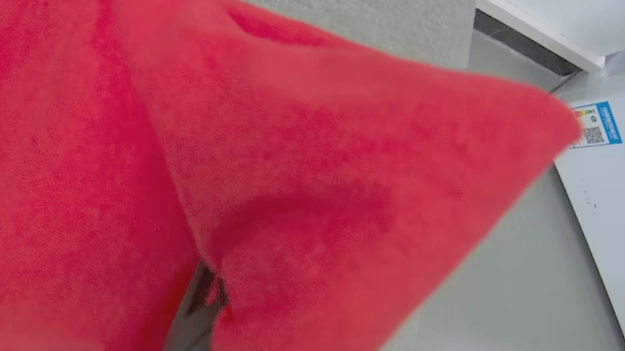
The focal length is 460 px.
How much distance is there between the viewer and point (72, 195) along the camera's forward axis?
137 millimetres

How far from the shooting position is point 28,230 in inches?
5.29

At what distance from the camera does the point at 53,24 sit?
148 mm

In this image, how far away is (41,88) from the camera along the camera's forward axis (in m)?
0.143

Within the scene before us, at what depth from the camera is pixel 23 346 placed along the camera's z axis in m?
0.131

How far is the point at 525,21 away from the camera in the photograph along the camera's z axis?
81.9 cm

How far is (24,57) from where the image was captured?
14.5 centimetres

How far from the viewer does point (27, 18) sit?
14.7cm

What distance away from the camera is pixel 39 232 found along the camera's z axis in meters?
0.135
